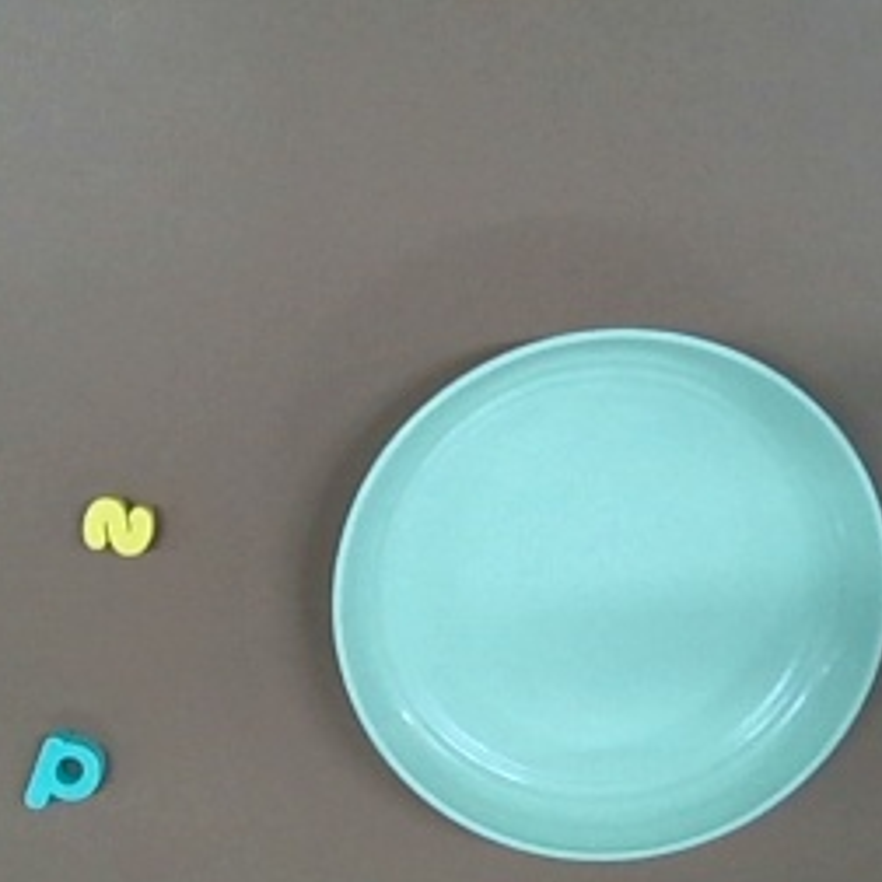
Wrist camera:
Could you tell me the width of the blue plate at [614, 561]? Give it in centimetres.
19.8 centimetres.
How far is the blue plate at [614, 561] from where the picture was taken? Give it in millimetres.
498 millimetres.
